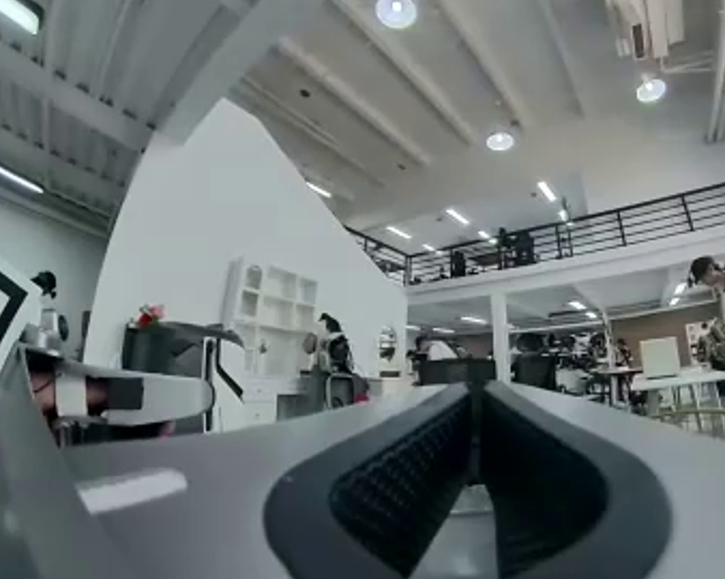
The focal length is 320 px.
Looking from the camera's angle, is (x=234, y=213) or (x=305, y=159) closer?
(x=234, y=213)

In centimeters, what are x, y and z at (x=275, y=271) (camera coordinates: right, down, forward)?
(-92.9, -17.9, 363.0)

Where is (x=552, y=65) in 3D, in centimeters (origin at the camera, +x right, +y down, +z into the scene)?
(299.7, -379.1, 395.9)

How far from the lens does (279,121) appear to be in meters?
6.31

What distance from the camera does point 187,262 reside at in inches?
120.12

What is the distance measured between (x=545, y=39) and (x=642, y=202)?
328.1 cm

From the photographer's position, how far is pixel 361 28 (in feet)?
13.50

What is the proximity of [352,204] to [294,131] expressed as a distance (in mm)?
2835

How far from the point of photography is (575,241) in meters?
4.81

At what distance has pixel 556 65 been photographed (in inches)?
154.70

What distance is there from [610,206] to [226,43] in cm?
581.5

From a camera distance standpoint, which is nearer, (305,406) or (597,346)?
(305,406)

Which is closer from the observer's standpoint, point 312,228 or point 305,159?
point 312,228

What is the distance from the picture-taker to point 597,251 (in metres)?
4.22

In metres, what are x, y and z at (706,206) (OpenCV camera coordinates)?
(5.334, -1.097, 3.096)

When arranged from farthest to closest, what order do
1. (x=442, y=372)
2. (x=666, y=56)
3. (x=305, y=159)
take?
(x=305, y=159)
(x=666, y=56)
(x=442, y=372)

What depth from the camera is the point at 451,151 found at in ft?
22.37

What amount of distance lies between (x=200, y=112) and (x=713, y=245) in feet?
20.34

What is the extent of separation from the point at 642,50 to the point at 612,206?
284.8 cm

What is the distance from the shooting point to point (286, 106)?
601.3 cm

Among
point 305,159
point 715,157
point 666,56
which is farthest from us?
point 305,159

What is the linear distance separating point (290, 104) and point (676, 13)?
21.921 feet

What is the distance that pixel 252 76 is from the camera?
5371 mm
